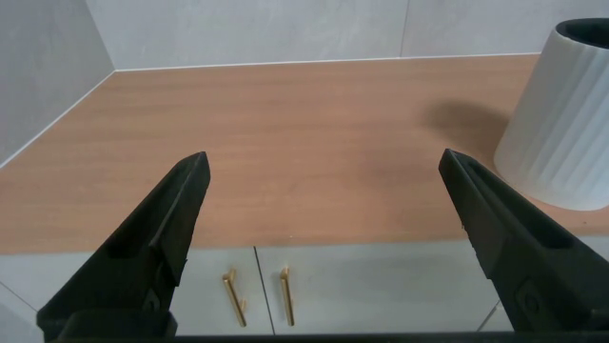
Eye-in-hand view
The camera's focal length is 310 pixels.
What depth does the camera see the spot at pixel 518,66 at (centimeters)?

77.8 centimeters

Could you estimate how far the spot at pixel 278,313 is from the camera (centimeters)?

55.1 centimeters

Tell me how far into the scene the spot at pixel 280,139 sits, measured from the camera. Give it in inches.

21.6 inches

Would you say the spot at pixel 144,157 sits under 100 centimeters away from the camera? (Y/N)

Y

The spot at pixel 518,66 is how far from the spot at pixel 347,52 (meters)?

0.437 meters

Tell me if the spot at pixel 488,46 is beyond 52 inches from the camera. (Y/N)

N

